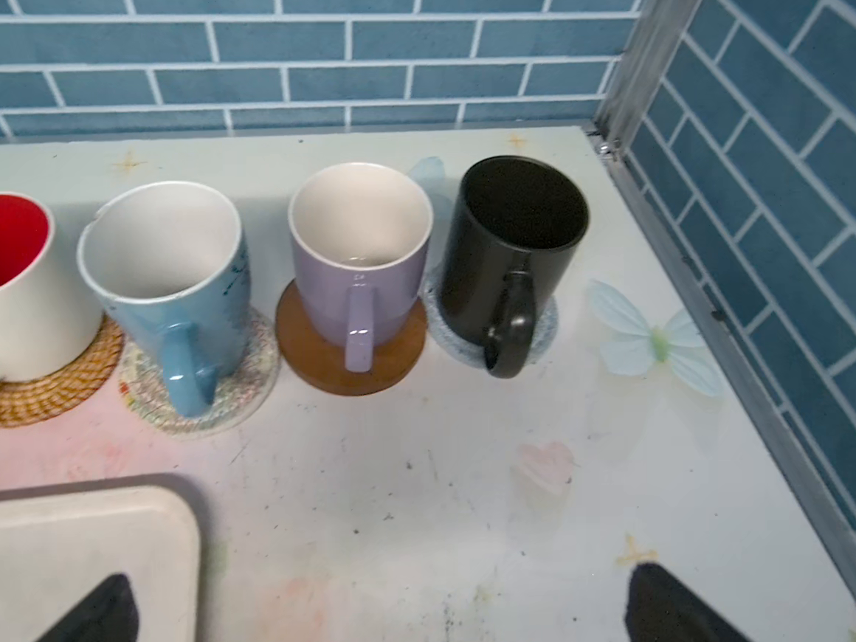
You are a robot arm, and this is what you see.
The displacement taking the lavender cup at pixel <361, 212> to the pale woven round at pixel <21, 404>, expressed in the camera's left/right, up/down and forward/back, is 22.0 centimetres to the left, 11.9 centimetres down and 2.5 centimetres back.
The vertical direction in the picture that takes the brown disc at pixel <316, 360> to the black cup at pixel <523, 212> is up.
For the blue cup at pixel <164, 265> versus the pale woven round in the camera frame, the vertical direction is up.
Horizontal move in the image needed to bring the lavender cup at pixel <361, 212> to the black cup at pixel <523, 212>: right.
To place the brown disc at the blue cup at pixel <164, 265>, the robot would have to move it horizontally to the left in the image.
